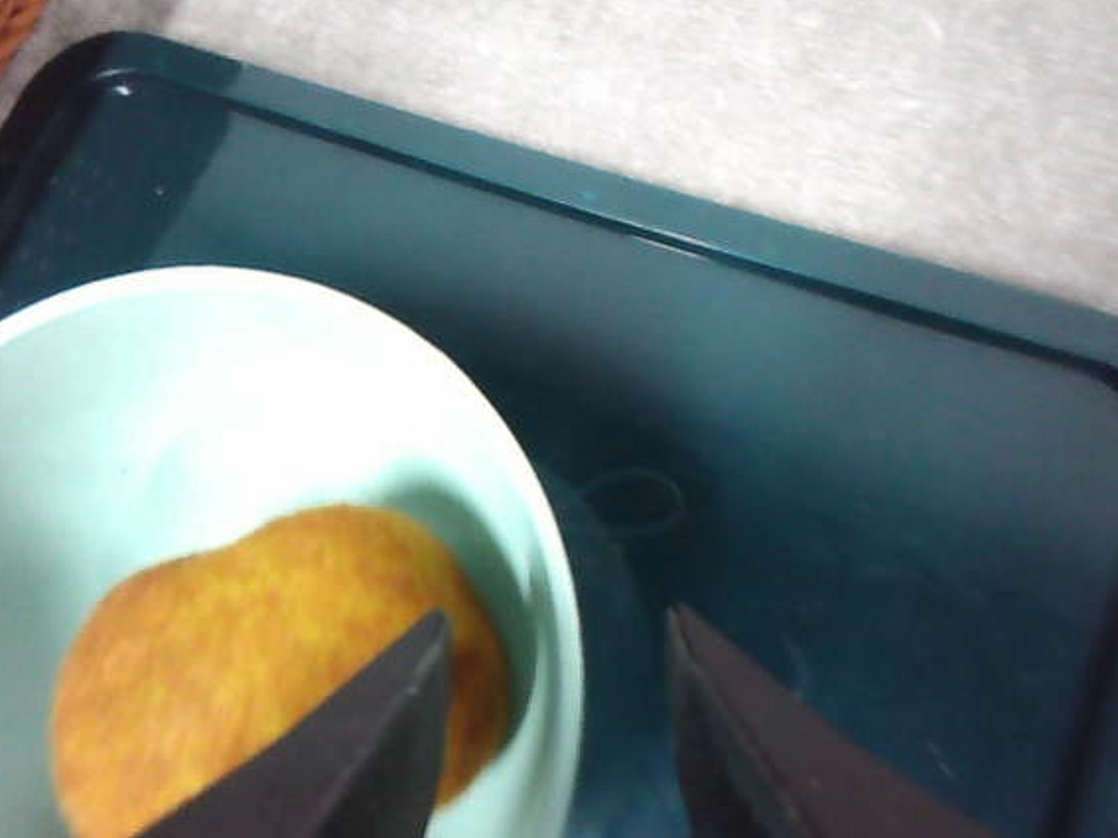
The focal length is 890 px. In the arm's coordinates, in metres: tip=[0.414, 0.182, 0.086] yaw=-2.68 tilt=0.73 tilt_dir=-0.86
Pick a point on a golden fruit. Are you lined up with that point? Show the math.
Golden fruit: pixel (245, 667)
Spot straight below the gripper: (561, 638)
Offset right in the picture ≈ -0.046 m
Offset up in the picture ≈ -0.004 m
Picture right, in the arm's axes = (cos(yaw), sin(yaw)) = (cos(-2.68), sin(-2.68)) = (-0.895, -0.445)
Picture up, in the arm's axes = (-sin(yaw), cos(yaw)) = (0.445, -0.895)
Move = offset right · picture right + offset up · picture up = -0.046 · (-0.895, -0.445) + (-0.004) · (0.445, -0.895) = (0.039, 0.024) m
Goal = tip + move = (0.414, 0.182) + (0.039, 0.024) = (0.453, 0.206) m
Length of the move = √(0.039² + 0.024²) = 0.046 m
Lined up (within 0.02 m)? 0.046 ≥ 0.02, so no
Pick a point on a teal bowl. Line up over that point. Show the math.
Teal bowl: pixel (146, 409)
Spot straight below the gripper: (561, 638)
Offset right in the picture ≈ -0.079 m
Offset up in the picture ≈ 0.041 m
Picture right, in the arm's axes = (cos(yaw), sin(yaw)) = (cos(-2.68), sin(-2.68)) = (-0.895, -0.445)
Picture up, in the arm's axes = (-sin(yaw), cos(yaw)) = (0.445, -0.895)
Move = offset right · picture right + offset up · picture up = -0.079 · (-0.895, -0.445) + 0.041 · (0.445, -0.895) = (0.089, -0.002) m
Goal = tip + move = (0.414, 0.182) + (0.089, -0.002) = (0.503, 0.180) m
Length of the move = √(0.089² + (-0.002)²) = 0.089 m
Lined up before moving (within 0.02 m)? 0.089 ≥ 0.02, so no
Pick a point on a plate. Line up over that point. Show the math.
Plate: pixel (854, 468)
Spot straight below the gripper: (561, 638)
Offset right in the picture ≈ 0.046 m
Offset up in the picture ≈ 0.035 m
Picture right, in the arm's axes = (cos(yaw), sin(yaw)) = (cos(-2.68), sin(-2.68)) = (-0.895, -0.445)
Picture up, in the arm's axes = (-sin(yaw), cos(yaw)) = (0.445, -0.895)
Move = offset right · picture right + offset up · picture up = 0.046 · (-0.895, -0.445) + 0.035 · (0.445, -0.895) = (-0.026, -0.052) m
Goal = tip + move = (0.414, 0.182) + (-0.026, -0.052) = (0.388, 0.130) m
Length of the move = √((-0.026)² + (-0.052)²) = 0.058 m
Lined up before moving (within 0.02 m)? 0.058 ≥ 0.02, so no
